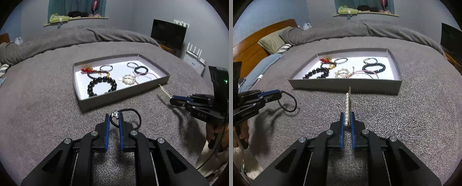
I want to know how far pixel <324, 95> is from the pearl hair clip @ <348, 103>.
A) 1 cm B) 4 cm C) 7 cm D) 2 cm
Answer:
C)
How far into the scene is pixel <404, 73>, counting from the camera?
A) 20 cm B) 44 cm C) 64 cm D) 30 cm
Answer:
A)
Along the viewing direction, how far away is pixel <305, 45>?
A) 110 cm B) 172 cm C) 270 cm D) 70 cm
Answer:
D)
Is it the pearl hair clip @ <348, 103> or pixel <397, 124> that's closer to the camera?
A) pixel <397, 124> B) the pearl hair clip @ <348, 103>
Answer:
A)
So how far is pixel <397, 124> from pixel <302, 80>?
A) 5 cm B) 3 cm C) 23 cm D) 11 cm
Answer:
C)
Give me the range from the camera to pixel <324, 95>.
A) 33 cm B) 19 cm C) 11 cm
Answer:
B)
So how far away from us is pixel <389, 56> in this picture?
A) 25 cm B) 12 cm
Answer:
A)
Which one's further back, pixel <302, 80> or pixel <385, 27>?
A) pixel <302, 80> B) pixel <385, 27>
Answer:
B)
